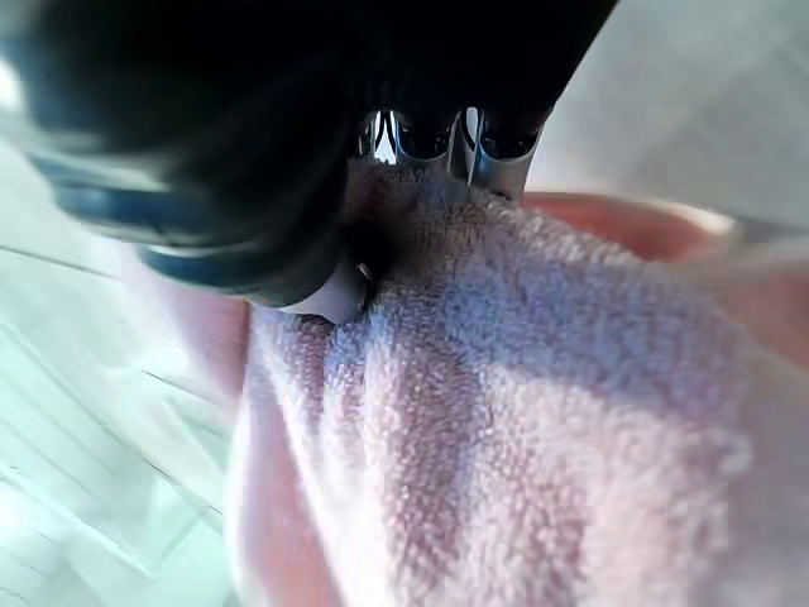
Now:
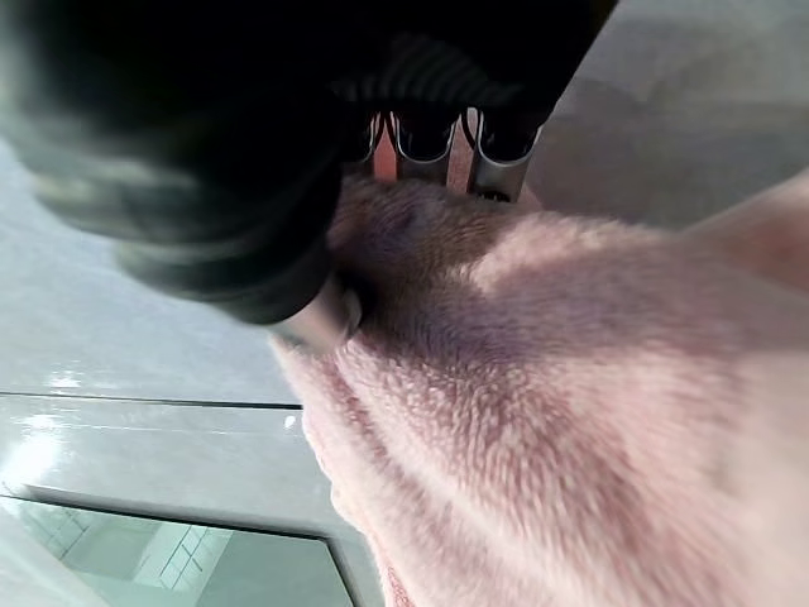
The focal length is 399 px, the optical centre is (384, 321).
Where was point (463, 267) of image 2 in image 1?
moved
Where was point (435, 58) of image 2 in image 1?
on the gripper
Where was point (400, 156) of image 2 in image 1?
on the gripper
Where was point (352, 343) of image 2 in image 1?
moved
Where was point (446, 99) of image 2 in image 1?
on the gripper
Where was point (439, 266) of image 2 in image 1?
moved
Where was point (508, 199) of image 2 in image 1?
on the gripper
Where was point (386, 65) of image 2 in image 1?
on the gripper
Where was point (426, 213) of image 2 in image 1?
moved
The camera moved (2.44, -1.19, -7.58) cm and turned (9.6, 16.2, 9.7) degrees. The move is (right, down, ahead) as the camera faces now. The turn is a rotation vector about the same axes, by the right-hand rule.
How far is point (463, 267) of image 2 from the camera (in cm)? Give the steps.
Same point in image 1: it moved, so can't triangulate
Estimated depth ≈ 9.9 cm
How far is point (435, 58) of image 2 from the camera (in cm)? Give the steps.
Same point in image 1: it moves with the camera, so can't triangulate
Estimated depth ≈ 7.4 cm
